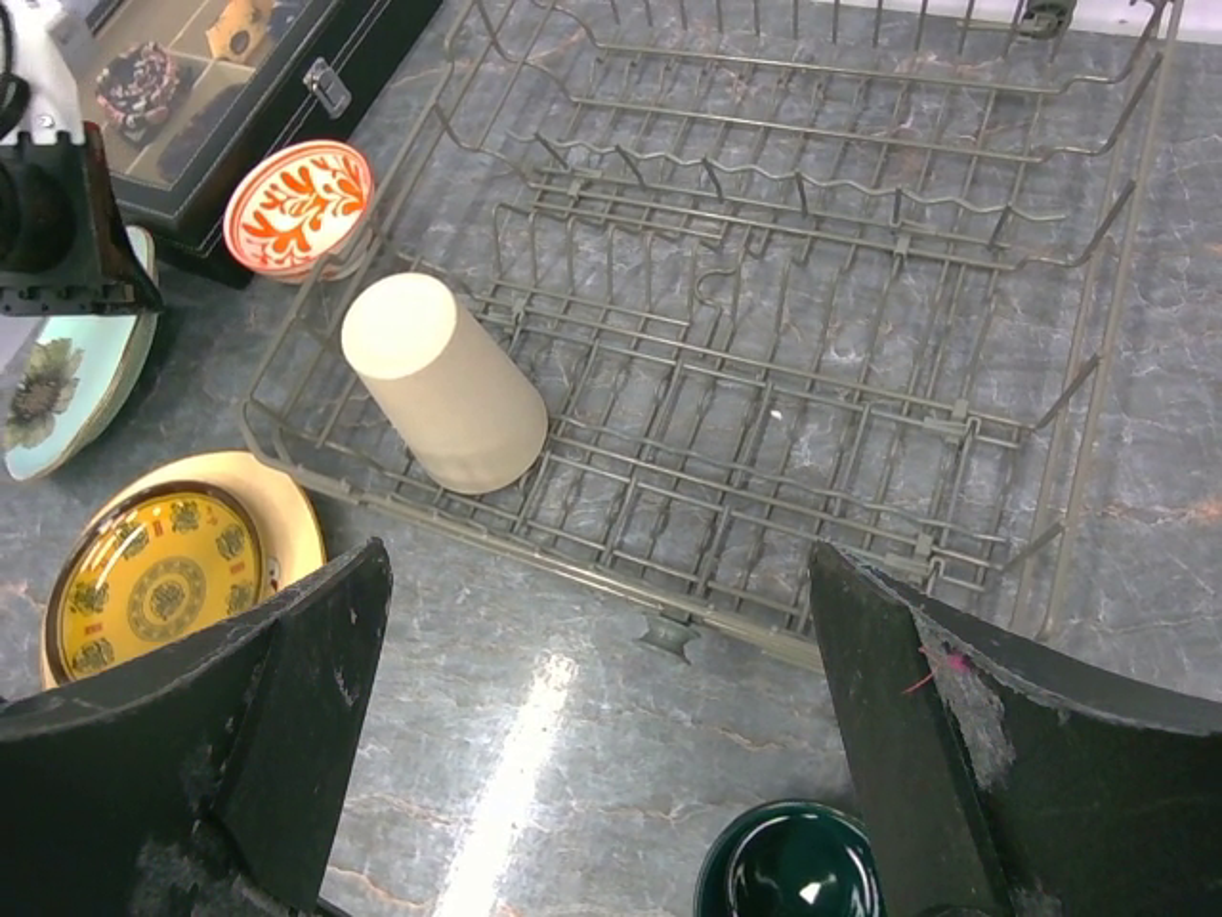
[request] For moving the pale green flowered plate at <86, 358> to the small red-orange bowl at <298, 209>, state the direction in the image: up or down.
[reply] up
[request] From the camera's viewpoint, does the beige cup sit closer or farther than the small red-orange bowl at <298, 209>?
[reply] closer
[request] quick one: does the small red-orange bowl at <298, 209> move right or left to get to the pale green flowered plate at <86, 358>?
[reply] left
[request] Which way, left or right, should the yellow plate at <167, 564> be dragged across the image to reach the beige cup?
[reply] right
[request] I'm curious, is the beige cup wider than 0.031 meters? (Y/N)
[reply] Y
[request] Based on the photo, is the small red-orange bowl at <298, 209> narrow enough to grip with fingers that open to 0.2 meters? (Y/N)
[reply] Y
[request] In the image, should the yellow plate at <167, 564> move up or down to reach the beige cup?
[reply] up
